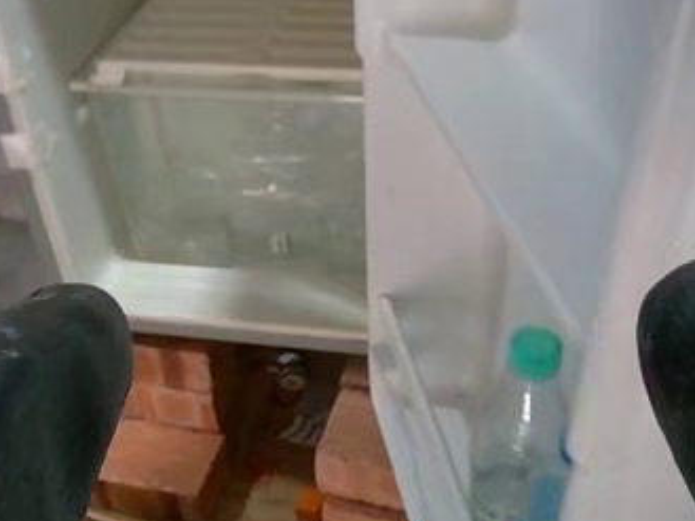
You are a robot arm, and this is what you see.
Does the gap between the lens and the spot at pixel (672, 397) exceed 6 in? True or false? false
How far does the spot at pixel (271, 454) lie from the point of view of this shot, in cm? Its depth is about 105.1 cm.
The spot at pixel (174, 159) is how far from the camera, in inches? 35.5 in, roughly.
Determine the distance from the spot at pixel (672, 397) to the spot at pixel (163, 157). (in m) approx 0.850 m
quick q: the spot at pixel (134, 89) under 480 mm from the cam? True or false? false
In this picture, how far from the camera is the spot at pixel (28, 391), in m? Maybe 0.072 m.
